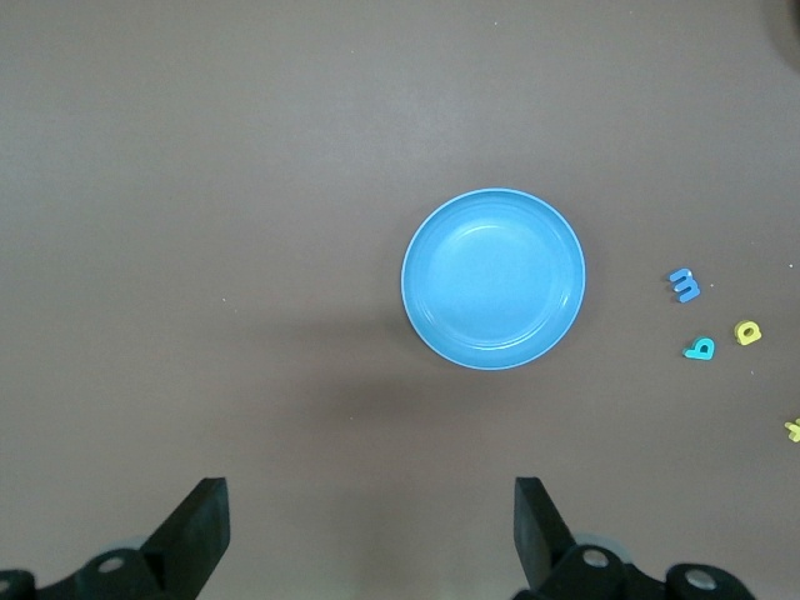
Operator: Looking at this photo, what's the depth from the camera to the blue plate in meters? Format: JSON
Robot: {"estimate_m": 0.536}
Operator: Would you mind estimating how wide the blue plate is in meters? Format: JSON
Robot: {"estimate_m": 0.195}
